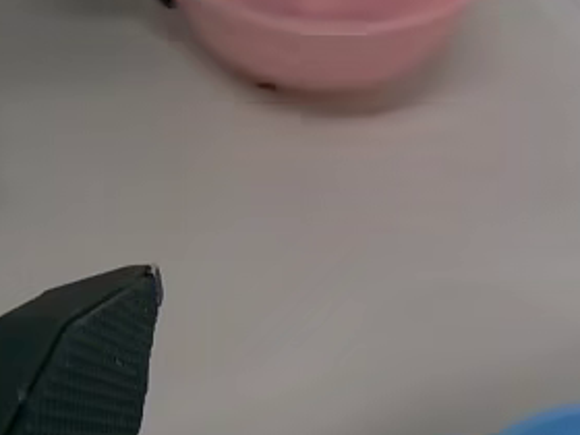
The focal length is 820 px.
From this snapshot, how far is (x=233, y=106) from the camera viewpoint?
332 millimetres

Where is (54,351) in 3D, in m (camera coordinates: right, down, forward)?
(-0.021, 0.012, 0.075)

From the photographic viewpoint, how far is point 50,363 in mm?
73

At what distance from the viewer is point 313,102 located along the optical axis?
0.345m

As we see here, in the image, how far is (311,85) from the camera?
13.22 inches

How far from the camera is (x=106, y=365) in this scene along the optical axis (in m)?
0.085

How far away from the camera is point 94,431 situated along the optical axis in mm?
81

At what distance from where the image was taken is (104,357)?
8.4cm

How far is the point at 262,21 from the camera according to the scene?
1.021 feet

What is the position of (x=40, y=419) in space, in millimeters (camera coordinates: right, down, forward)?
(-21, 17, 70)

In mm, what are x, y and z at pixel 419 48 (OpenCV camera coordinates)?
(55, -71, 339)

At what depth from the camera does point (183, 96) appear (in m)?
0.329
